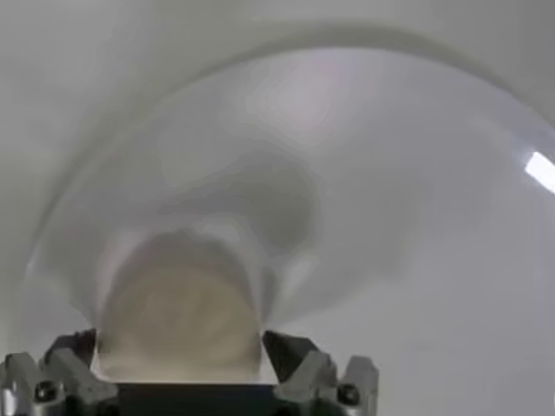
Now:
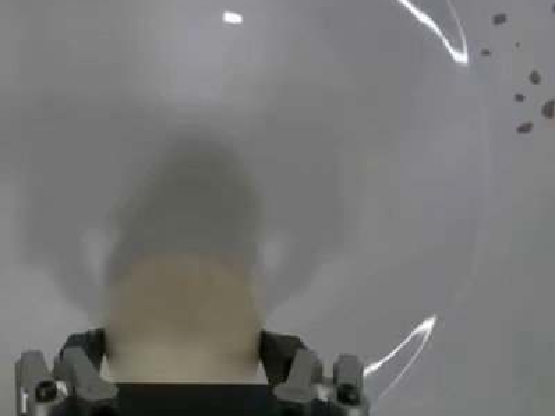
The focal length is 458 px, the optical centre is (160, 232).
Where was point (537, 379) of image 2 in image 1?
out of view
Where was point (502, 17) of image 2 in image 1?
out of view
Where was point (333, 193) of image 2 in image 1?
out of view
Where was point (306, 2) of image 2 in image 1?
[486, 238]
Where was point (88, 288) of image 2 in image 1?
out of view
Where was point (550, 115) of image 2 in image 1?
out of view
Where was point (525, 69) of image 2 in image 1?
out of view
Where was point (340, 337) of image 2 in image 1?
out of view
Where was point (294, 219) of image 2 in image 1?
out of view
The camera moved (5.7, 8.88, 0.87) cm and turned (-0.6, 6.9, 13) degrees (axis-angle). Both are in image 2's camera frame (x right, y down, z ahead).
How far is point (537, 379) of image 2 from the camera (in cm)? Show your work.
Same point in image 1: out of view, so can't triangulate
Estimated depth ≈ 27.9 cm
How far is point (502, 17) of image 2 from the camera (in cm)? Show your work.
Same point in image 1: out of view, so can't triangulate
Estimated depth ≈ 26.3 cm
